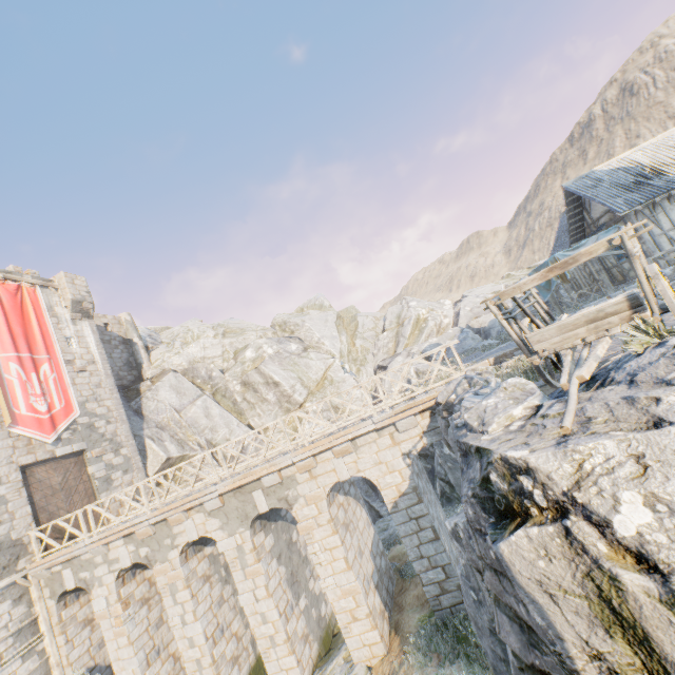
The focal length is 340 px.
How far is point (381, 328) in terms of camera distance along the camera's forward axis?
36.1 m

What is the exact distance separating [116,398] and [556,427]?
23.6 meters

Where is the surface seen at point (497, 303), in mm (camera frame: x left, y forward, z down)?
(-2245, 4742, -482)

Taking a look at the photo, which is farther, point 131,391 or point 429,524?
point 131,391

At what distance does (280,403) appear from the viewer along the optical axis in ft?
93.5

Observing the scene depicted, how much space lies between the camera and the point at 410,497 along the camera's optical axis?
10.5 metres

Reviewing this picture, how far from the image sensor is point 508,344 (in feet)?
57.0

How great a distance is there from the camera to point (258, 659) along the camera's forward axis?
1347 centimetres

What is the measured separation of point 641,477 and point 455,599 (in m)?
10.7

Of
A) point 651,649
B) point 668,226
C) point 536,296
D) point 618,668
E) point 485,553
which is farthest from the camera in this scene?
point 668,226

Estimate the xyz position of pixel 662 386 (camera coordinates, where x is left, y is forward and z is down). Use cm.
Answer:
(-234, 243, 35)

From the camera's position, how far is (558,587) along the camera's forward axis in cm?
246

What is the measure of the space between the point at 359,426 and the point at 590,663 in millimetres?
8413

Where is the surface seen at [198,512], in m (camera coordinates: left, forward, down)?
(4.96, 12.07, 6.24)

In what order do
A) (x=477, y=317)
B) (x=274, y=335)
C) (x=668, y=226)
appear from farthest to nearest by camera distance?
1. (x=274, y=335)
2. (x=477, y=317)
3. (x=668, y=226)

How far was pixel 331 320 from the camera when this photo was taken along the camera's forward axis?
3575cm

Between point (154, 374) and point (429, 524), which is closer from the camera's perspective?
point (429, 524)

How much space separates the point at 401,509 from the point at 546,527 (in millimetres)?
8988

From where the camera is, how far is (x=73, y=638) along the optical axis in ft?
43.7

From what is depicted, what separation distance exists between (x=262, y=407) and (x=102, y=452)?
12089 mm

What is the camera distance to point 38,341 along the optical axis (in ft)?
58.1

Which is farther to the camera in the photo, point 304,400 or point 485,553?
point 304,400

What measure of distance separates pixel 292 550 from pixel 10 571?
10769 mm
